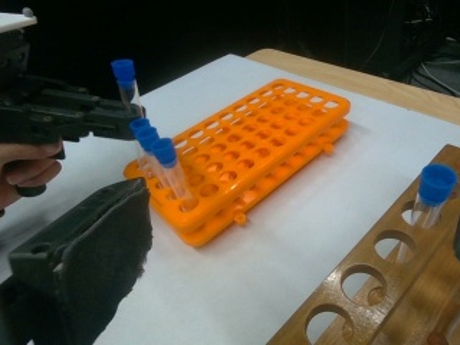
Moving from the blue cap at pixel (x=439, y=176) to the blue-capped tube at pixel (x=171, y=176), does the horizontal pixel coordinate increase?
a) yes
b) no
b
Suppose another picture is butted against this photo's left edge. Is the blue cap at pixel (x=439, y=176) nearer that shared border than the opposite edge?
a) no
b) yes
a
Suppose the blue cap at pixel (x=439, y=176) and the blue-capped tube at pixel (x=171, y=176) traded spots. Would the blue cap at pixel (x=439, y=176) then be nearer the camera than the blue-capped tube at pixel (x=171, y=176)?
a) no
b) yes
a
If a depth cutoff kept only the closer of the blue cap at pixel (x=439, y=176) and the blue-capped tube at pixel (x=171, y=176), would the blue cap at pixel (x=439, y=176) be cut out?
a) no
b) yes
a
